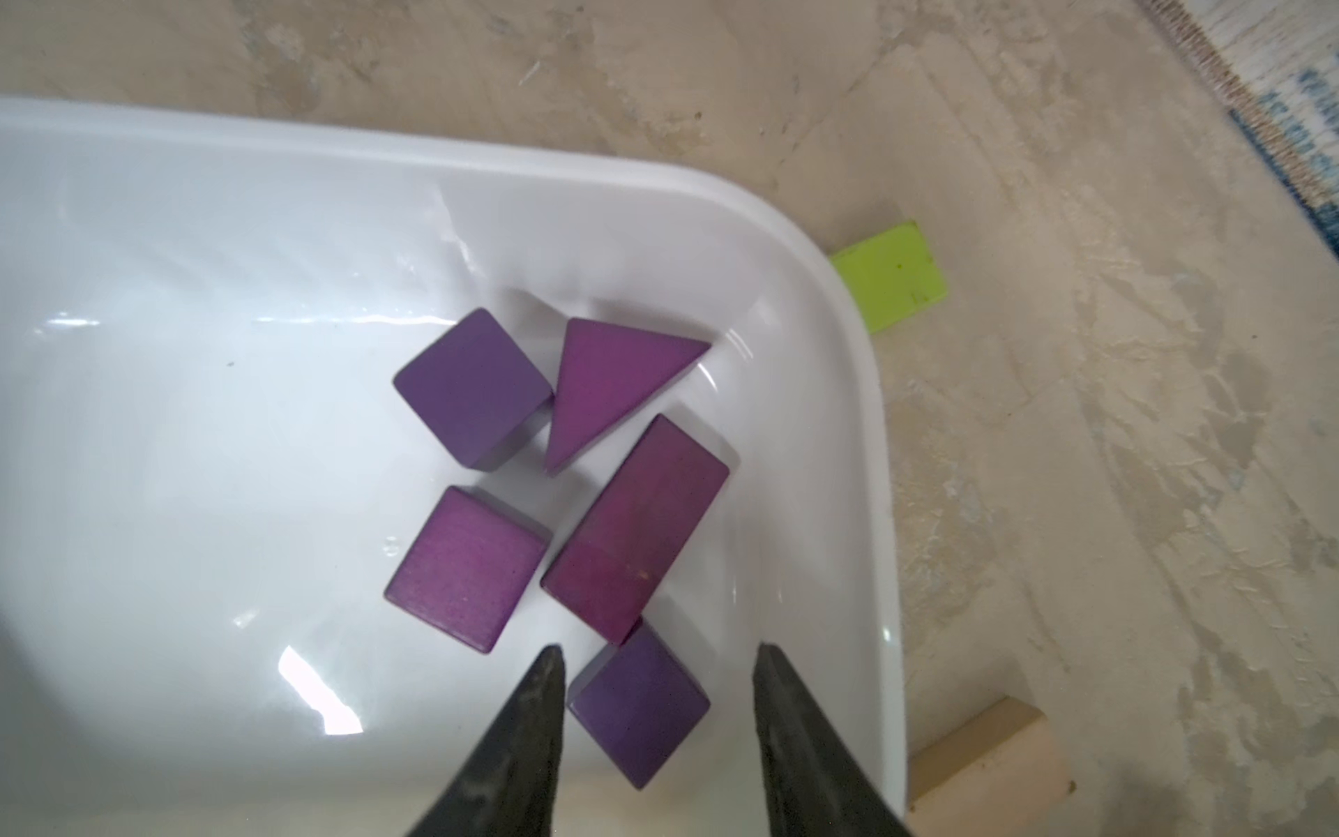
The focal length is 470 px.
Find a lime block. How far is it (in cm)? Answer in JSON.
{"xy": [887, 278], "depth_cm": 16.9}
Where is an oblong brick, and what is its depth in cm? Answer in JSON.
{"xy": [637, 522], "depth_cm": 14.2}
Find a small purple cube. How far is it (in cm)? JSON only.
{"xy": [641, 707], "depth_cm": 13.4}
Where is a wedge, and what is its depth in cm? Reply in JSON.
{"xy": [616, 377], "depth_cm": 13.2}
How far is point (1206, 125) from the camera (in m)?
0.225
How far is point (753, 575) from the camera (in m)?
0.160
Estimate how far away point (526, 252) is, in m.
0.128
